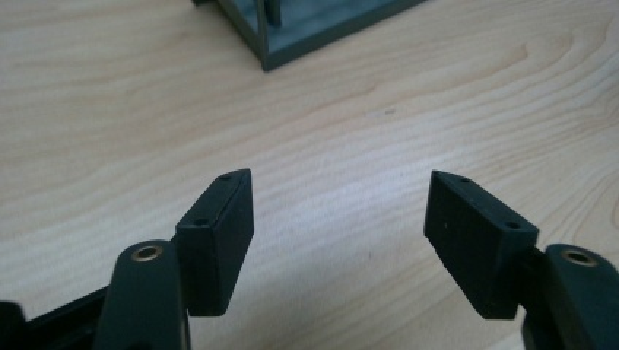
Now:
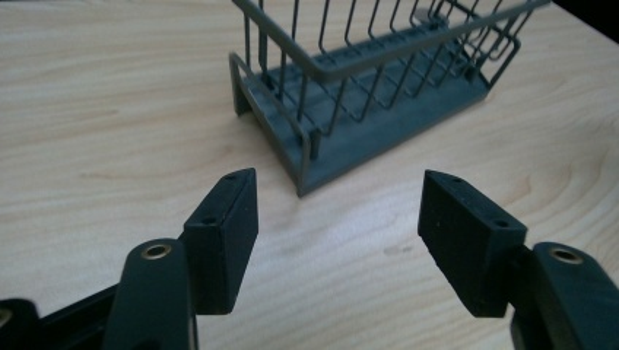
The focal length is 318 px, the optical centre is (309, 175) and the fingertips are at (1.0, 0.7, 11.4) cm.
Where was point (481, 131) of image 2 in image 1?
[469, 8]
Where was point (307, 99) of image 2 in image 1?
out of view
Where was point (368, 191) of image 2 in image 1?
[344, 64]
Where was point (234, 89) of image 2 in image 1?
out of view
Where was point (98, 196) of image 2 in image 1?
[35, 82]
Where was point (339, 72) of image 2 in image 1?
out of view
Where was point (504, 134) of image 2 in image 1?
[495, 9]
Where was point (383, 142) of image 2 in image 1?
[356, 10]
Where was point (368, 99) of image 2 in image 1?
out of view
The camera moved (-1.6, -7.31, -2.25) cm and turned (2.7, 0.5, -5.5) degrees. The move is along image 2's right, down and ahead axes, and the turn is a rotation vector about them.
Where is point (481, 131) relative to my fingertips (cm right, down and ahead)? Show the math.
Same point in image 1: (469, 8)
Lens distortion: small
Without the rotation = (469, 8) rotated by (-2.7, -0.5, 5.5) degrees = (476, 43)
Shift in y = 43 − 131 = -88 px
Pixels from centre = 43 − 175 = -132 px
Depth = (focal length × move down − pixels from centre × move ahead) ÷ shift = (318 × (-7.31) − (-132) × (-2.25)) ÷ (-88) = (-2324.58 − 297) ÷ (-88) = -2621.58 ÷ (-88) = 29.8 cm
Right of the camera = (x − centre x) × depth ÷ focal length = (481 − 309) × 29.8 ÷ 318 = 16.1 cm
Down from the camera = (y − centre y) × depth ÷ focal length = (131 − 175) × 29.8 ÷ 318 = -4.1 cm
Offset = (right, down, depth) − fingertips = (16.1, -4.1, 29.8) − (1.0, 0.7, 11.4) = (15.1, -4.8, 18.4) cm
Would the fingertips close on that exact spot? no
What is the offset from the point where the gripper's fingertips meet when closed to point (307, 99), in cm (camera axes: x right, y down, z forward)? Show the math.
Same point in image 1: out of view, so can't triangulate
Depth ≈ 23.5 cm
Right of the camera = (x − centre x) × depth ÷ focal length = (307 − 309) × 23.5 ÷ 318 = -0.1 cm
Down from the camera = (y − centre y) × depth ÷ focal length = (99 − 175) × 23.5 ÷ 318 = -5.6 cm
Offset = (right, down, depth) − fingertips = (-0.1, -5.6, 23.5) − (1.0, 0.7, 11.4) = (-1.1, -6.3, 12.1) cm
Would the fingertips close on that exact spot? no
